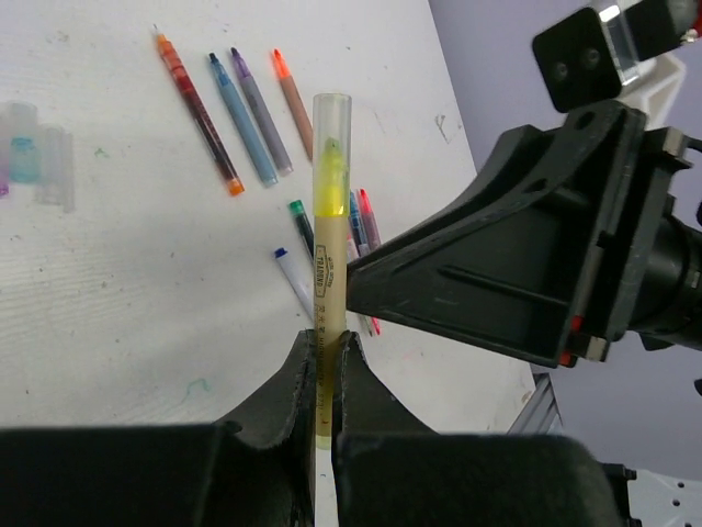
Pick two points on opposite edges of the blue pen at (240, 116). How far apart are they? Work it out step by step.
True size ≈ 10.4 cm
Edge pixels: (210, 53), (272, 184)
Apparent size = √((272 - 210)² + (184 - 53)²) = 145 px
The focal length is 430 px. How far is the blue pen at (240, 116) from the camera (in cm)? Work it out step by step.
Distance = focal length × true size / apparent size = 430 × 10.4 / 145 = 30.8 cm
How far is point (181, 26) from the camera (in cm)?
30.3
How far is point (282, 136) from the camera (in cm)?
36.1
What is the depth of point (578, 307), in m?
0.16
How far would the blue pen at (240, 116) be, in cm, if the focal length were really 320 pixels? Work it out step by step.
Distance = focal length × true size / apparent size = 320 × 10.4 / 145 = 23.0 cm
